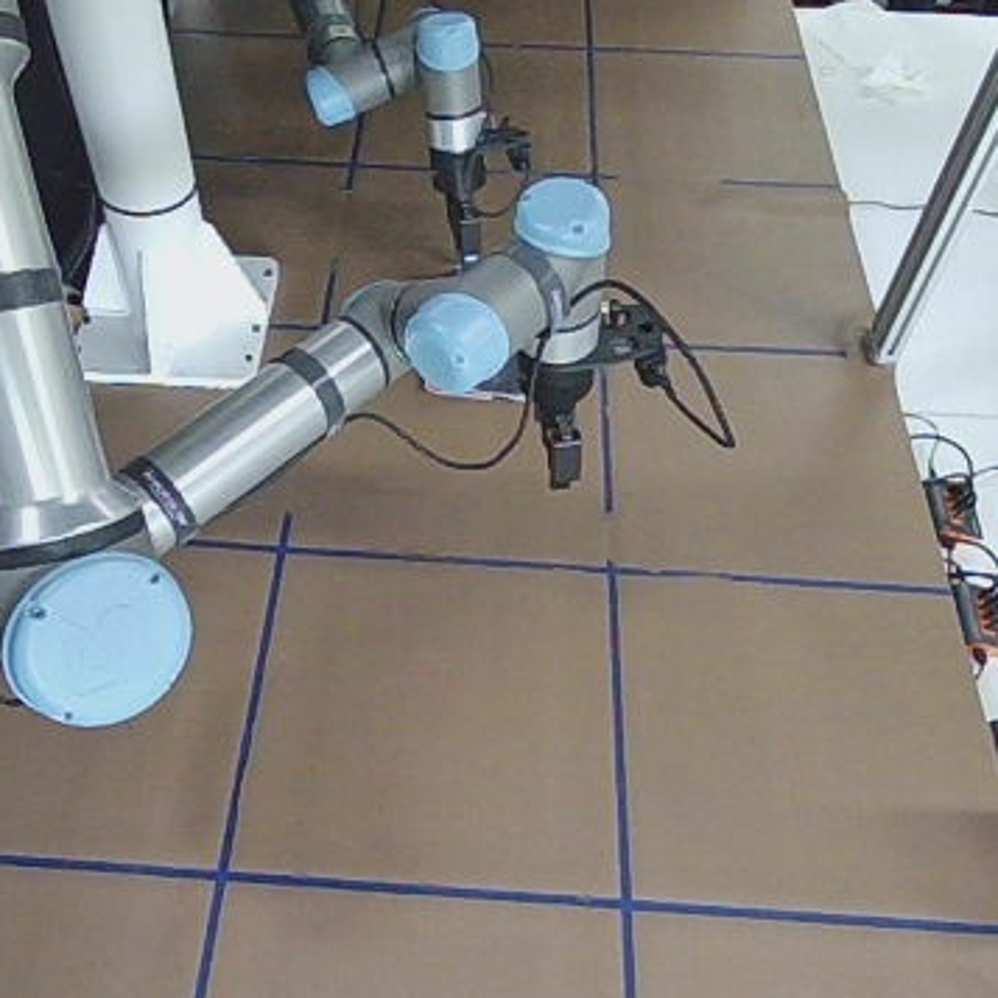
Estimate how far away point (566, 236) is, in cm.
80.6
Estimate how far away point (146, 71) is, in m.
1.13
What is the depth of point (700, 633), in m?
1.19
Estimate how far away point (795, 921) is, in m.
1.00
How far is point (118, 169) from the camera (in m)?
1.22
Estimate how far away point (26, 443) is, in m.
0.62
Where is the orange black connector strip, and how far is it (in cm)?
(982, 610), 128.3 cm
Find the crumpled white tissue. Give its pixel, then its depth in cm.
(890, 79), 203.6 cm
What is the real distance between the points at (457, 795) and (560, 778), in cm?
11.1
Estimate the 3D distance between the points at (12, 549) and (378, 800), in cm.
54.5
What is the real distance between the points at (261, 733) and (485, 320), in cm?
53.3
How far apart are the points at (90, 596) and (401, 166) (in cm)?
130.4
